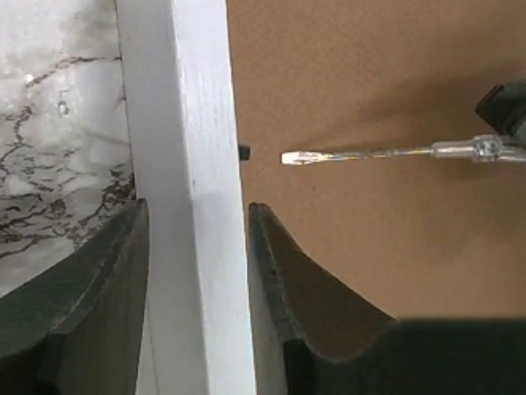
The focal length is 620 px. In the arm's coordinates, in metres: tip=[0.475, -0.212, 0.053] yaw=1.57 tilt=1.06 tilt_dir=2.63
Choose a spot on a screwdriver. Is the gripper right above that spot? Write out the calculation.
Screwdriver: at (482, 146)
Going straight down, the gripper lands at: (167, 211)
Gap right in the picture: about 0.103 m
Gap up in the picture: about 0.016 m
Picture right, in the arm's axes = (cos(yaw), sin(yaw)) = (cos(1.57), sin(1.57)) = (0.001, 1.000)
Picture up, in the arm's axes = (-sin(yaw), cos(yaw)) = (-1.000, 0.001)
Move = gap right * picture right + gap up * picture up = 0.103 * (0.001, 1.000) + 0.016 * (-1.000, 0.001) = (-0.016, 0.103) m
New position = tip + move = (0.475, -0.212) + (-0.016, 0.103) = (0.459, -0.109) m
Length of the move = sqrt((-0.016)^2 + 0.103^2) = 0.104 m
Lined up (within 0.02 m)? 0.104 >= 0.02, so no
